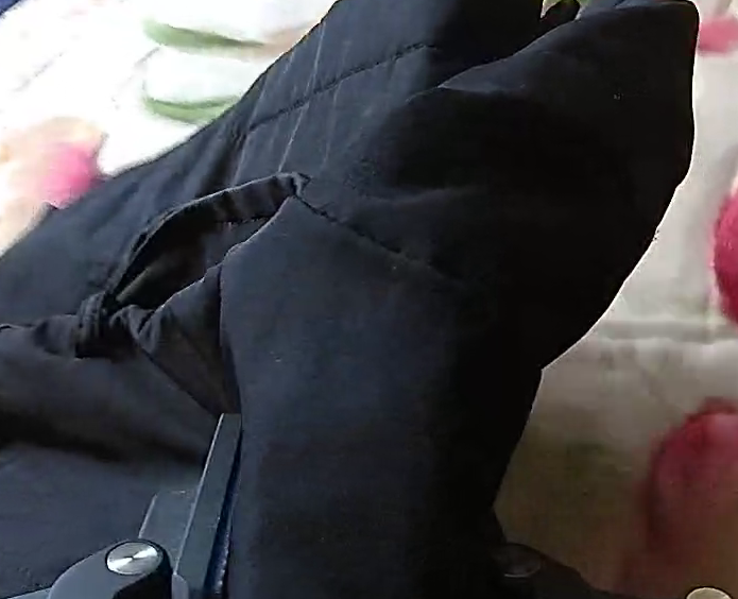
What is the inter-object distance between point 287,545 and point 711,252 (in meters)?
0.184

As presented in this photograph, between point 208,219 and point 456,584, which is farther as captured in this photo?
point 208,219

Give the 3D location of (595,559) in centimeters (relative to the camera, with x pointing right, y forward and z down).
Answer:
(6.4, 16.7, 7.2)

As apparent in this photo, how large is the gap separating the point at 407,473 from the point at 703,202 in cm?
18.2

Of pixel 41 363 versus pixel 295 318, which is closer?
pixel 295 318

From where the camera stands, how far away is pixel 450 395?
9.3 centimetres

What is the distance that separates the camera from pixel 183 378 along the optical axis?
17.1 cm

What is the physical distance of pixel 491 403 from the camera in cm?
9.6

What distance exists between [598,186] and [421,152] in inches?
1.27

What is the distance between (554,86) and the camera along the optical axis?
0.108 m

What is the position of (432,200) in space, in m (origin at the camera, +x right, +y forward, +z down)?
(0.010, 0.104, -0.016)

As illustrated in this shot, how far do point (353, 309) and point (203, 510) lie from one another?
0.125 feet

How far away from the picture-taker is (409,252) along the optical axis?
10.2 cm

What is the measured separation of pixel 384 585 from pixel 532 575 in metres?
0.021

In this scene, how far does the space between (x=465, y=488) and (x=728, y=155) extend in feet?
0.663

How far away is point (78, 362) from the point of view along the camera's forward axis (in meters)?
0.184

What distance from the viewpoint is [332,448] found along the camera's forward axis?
9.1cm

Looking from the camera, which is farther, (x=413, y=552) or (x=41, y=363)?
(x=41, y=363)

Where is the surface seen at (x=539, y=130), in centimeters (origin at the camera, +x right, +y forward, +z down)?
(2.9, 10.6, -2.8)

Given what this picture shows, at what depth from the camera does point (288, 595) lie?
0.078 metres

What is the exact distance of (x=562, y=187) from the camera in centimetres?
10.8
